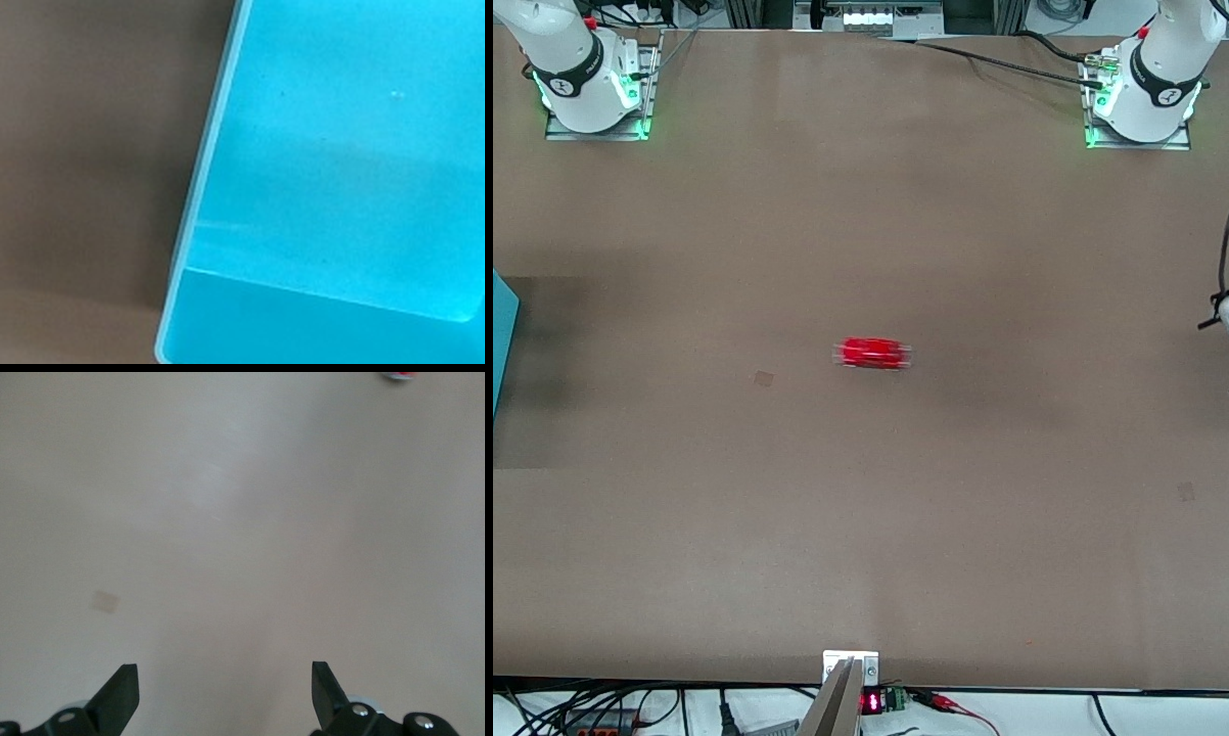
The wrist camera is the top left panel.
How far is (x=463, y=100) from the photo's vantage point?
473mm

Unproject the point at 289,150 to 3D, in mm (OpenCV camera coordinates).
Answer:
(29, -20, 477)

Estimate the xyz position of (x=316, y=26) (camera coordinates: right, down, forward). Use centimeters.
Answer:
(4.3, -9.3, 44.6)

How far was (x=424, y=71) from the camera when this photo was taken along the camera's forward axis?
46.3 centimetres

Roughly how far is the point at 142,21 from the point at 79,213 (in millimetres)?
137

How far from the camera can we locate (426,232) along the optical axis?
509mm

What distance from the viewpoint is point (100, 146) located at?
462 mm

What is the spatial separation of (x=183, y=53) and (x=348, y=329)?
213 millimetres

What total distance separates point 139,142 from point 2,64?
99 millimetres

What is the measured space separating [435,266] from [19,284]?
291 millimetres

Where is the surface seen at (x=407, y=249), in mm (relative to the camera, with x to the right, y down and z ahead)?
(110, 46, 512)

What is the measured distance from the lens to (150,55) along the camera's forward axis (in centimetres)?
44.1

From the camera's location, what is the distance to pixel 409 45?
456 millimetres

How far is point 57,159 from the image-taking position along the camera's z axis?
18.19 inches

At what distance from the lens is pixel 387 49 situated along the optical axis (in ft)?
1.495

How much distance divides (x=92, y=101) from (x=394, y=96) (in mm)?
189

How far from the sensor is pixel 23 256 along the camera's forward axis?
488mm
